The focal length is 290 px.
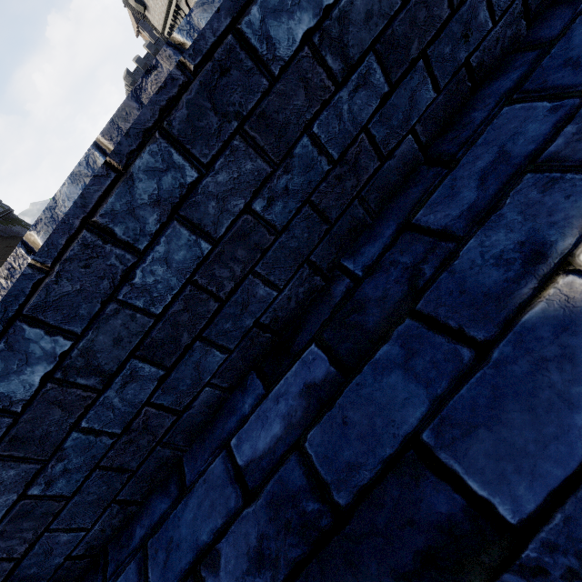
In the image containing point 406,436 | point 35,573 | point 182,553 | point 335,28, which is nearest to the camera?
point 406,436

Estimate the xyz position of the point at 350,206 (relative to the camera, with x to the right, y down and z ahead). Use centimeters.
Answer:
(27, -38, 133)

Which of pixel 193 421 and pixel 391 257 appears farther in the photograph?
pixel 193 421

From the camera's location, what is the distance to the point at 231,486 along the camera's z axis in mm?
1185

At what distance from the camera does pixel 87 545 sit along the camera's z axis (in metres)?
1.46

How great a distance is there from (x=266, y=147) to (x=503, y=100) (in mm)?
1042

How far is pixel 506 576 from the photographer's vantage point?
613 millimetres

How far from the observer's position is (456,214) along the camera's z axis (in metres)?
1.12

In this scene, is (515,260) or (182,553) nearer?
(515,260)

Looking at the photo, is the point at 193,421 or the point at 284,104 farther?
the point at 193,421

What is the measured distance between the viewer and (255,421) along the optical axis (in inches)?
50.8

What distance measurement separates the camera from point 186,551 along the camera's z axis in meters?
1.17

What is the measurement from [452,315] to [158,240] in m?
1.03

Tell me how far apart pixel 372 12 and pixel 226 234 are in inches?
37.2

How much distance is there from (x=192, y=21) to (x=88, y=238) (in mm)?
729

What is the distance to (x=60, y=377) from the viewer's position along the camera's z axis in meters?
1.08

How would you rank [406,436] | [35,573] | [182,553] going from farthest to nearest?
[35,573] → [182,553] → [406,436]

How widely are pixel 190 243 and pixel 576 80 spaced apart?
1.54 meters

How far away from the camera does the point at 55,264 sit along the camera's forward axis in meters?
0.93

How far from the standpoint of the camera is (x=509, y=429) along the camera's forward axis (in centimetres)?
72

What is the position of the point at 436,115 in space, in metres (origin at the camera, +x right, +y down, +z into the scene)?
(0.66, -0.80, 1.33)

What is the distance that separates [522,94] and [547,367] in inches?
46.2

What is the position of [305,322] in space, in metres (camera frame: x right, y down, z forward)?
(0.07, 0.15, 1.41)
